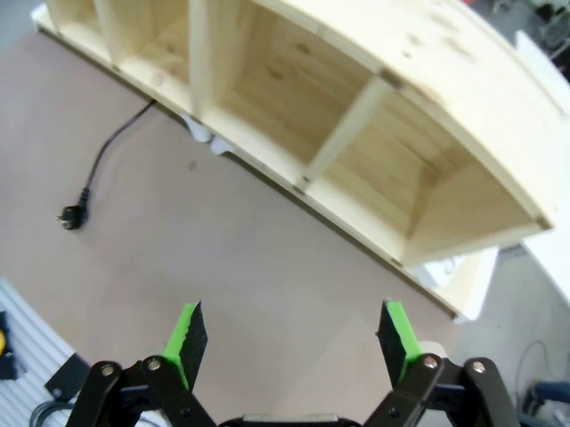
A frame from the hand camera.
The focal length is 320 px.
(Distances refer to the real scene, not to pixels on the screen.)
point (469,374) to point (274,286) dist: 16.6in
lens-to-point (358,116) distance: 11.0in
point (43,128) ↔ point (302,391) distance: 25.3in
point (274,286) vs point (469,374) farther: Point (274,286)
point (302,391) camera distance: 18.2in
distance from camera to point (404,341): 4.1in
